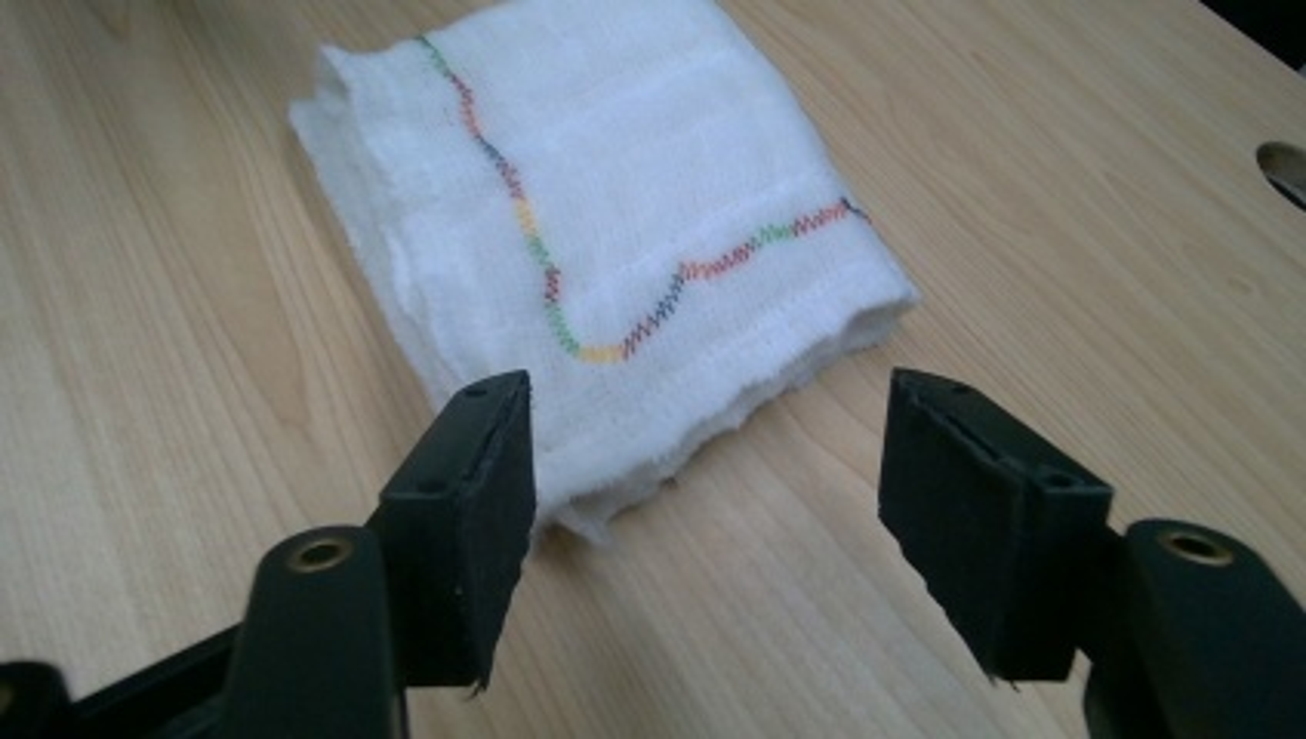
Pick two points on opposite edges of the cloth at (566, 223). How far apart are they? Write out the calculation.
Physical size ≈ 12.6 cm
Edges: (395, 332), (783, 88)
Size in pixels = sqrt((783 - 395)^2 + (332 - 88)^2) = 458 px
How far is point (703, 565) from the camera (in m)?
0.154
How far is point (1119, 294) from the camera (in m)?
0.230
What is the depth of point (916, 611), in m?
0.159
